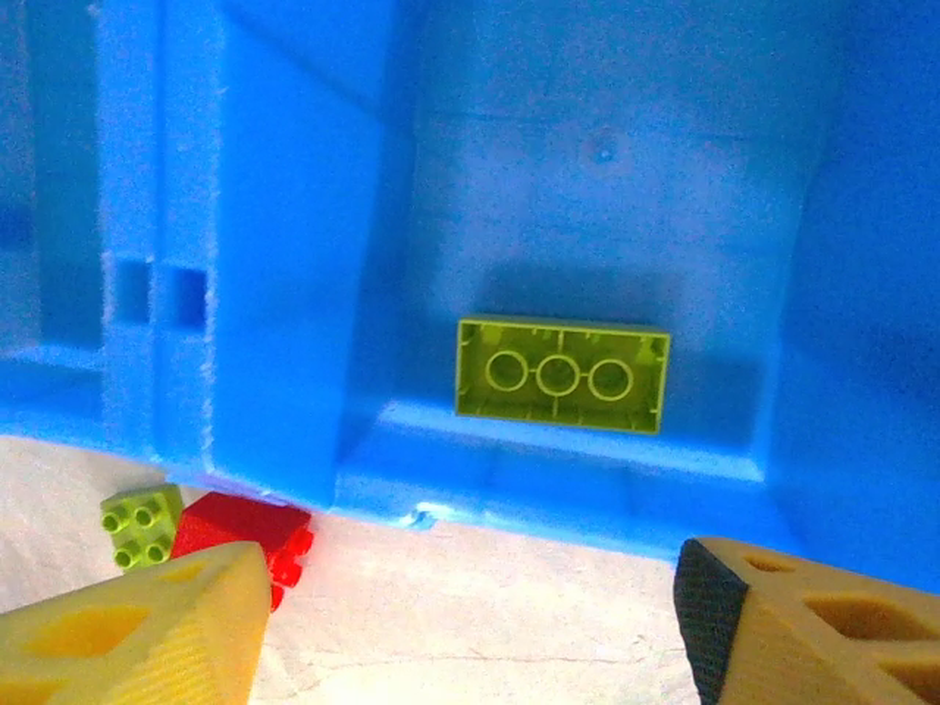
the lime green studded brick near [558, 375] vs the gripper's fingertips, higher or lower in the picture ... Higher.
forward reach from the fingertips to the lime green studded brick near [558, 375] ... 9.1 cm.
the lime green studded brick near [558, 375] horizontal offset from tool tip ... Right 2.8 cm.
